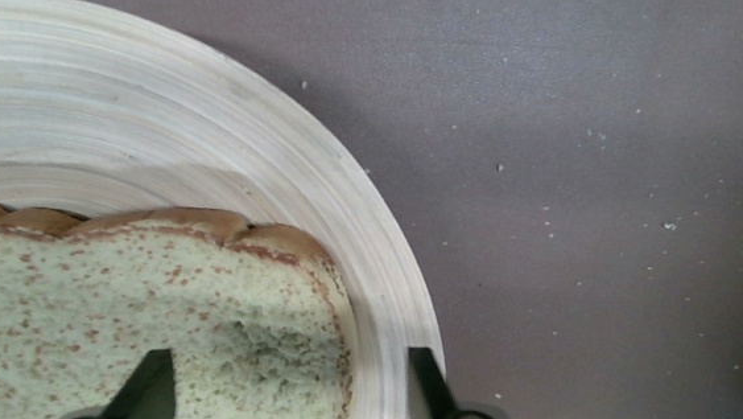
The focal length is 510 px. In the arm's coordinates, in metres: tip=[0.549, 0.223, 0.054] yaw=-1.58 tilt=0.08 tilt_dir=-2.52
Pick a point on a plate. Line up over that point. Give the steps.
Plate: pixel (40, 99)
Where the gripper would land: (290, 342)
Gap right in the image ≈ -0.081 m
Gap up in the image ≈ 0.085 m
Image right, in the arm's axes = (cos(yaw), sin(yaw)) = (cos(-1.58), sin(-1.58)) = (-0.009, -1.000)
Image up, in the arm's axes = (-sin(yaw), cos(yaw)) = (1.000, -0.009)
Move = gap right × image right + gap up × image up = -0.081 × (-0.009, -1.000) + 0.085 × (1.000, -0.009) = (0.086, 0.080) m
New position = tip + move = (0.549, 0.223) + (0.086, 0.080) = (0.635, 0.303) m
Length of the move = √(0.086² + 0.080²) = 0.117 m
Lined up already (within 0.02 m)? 0.117 ≥ 0.02, so no
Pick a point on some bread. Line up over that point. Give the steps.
Bread: pixel (64, 298)
Where the gripper would land: (290, 342)
Gap right in the image ≈ -0.076 m
Gap up in the image ≈ 0.019 m
Image right, in the arm's axes = (cos(yaw), sin(yaw)) = (cos(-1.58), sin(-1.58)) = (-0.009, -1.000)
Image up, in the arm's axes = (-sin(yaw), cos(yaw)) = (1.000, -0.009)
Move = gap right × image right + gap up × image up = -0.076 × (-0.009, -1.000) + 0.019 × (1.000, -0.009) = (0.020, 0.076) m
New position = tip + move = (0.549, 0.223) + (0.020, 0.076) = (0.569, 0.299) m
Length of the move = √(0.020² + 0.076²) = 0.079 m
Lined up already (within 0.02 m)? 0.079 ≥ 0.02, so no
